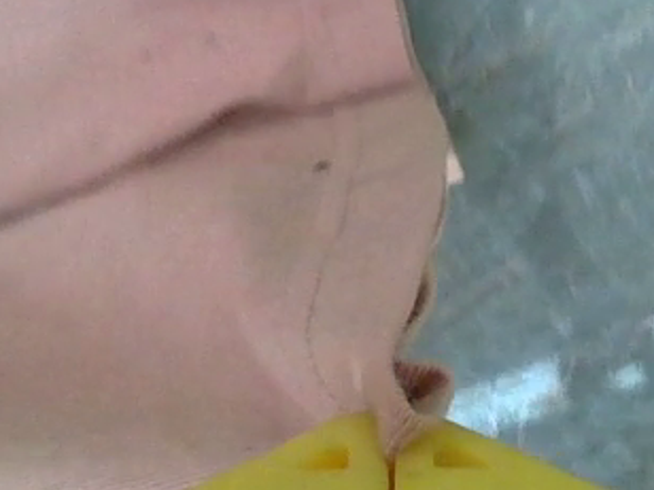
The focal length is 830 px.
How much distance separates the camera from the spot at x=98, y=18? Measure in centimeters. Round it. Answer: The camera is 23 cm from the spot at x=98, y=18.
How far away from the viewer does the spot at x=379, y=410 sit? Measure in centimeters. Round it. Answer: Its depth is about 9 cm.
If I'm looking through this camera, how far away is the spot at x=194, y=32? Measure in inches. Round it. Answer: Depth: 9 in.
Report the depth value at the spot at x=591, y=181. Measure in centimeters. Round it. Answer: Roughly 24 cm.
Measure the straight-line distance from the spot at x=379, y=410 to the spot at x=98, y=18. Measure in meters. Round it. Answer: It comes to 0.18 m.
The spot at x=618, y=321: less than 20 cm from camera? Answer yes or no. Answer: No.
